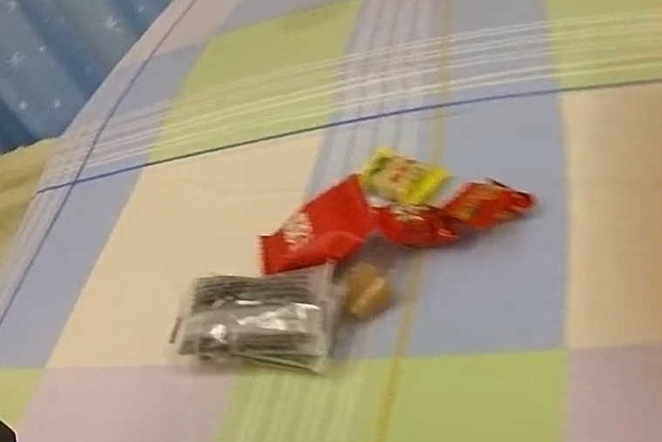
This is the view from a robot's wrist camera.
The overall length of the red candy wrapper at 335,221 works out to 6.3 centimeters.
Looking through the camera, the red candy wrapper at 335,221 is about 30.9 centimeters away.
